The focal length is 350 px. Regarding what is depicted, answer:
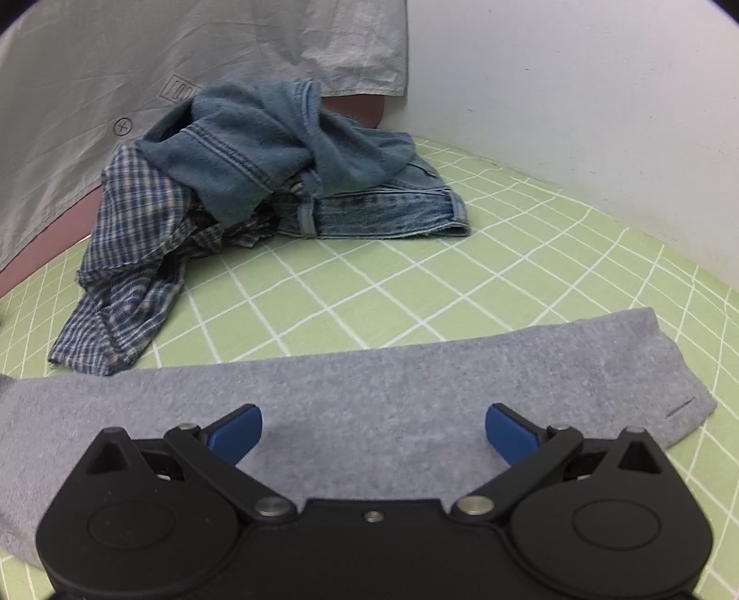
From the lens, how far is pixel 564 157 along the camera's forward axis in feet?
1.092

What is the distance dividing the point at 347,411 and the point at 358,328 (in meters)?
0.059

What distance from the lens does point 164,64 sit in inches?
13.39

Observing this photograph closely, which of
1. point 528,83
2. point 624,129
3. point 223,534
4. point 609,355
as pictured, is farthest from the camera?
point 528,83

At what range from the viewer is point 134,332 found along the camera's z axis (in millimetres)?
204

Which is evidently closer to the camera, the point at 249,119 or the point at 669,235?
the point at 249,119

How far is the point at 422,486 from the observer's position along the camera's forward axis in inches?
5.13

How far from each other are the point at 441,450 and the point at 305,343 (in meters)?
0.101

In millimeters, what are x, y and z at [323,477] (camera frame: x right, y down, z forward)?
(-20, 77, 136)

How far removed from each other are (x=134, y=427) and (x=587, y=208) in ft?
1.493

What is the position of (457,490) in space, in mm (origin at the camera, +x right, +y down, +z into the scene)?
(37, 80, 127)

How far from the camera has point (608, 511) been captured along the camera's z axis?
4.2 centimetres

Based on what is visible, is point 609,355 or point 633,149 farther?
point 633,149

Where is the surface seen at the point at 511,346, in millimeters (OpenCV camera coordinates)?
(81, 26, 185)

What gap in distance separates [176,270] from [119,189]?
0.277 feet

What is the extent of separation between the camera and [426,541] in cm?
4.5

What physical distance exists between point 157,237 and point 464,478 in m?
0.254

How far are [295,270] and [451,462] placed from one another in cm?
17.7

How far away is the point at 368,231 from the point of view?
280 mm

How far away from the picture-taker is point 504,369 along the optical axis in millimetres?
174

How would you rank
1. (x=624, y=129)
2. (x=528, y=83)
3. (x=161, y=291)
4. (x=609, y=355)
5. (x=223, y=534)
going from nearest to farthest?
(x=223, y=534)
(x=609, y=355)
(x=161, y=291)
(x=624, y=129)
(x=528, y=83)

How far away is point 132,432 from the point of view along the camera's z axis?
6.01 inches
